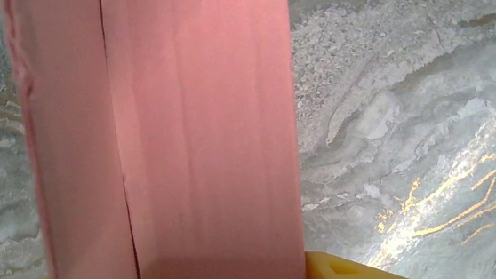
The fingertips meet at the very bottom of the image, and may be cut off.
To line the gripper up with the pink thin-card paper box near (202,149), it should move 0.004m left and 0.038m up.
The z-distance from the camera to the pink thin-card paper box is 0.075m.
